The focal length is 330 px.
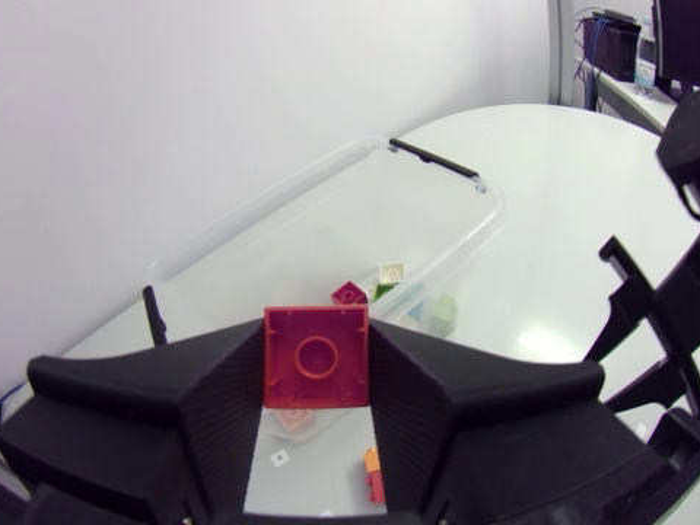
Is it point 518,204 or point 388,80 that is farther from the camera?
point 388,80

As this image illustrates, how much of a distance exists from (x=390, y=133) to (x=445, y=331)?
495 mm

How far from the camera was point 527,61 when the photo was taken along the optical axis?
2.984ft

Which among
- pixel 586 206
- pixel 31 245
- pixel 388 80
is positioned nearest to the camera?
pixel 31 245

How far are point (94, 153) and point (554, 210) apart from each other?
703 millimetres

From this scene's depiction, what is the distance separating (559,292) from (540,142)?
386 mm

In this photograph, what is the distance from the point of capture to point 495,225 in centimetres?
23.0

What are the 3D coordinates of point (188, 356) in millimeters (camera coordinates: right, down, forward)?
(-32, 20, 59)

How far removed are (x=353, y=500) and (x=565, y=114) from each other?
34.96 inches

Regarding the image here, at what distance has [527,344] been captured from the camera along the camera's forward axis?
0.329 meters

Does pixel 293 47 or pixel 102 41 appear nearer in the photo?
pixel 102 41

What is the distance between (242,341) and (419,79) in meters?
0.753

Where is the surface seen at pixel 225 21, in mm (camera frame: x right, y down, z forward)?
(-177, -357, 368)

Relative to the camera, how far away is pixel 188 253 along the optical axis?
0.285 meters

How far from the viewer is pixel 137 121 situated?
371mm

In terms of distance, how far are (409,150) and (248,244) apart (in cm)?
18.3

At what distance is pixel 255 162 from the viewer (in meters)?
0.531

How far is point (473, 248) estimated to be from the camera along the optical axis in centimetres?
22.3

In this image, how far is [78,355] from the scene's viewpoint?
0.433 m

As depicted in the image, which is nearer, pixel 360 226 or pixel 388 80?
pixel 360 226

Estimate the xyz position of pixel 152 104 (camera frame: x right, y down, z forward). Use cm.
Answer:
(-28.0, -22.5, 37.2)

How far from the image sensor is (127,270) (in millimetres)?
472

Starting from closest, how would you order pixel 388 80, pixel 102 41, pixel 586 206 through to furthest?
pixel 102 41, pixel 586 206, pixel 388 80
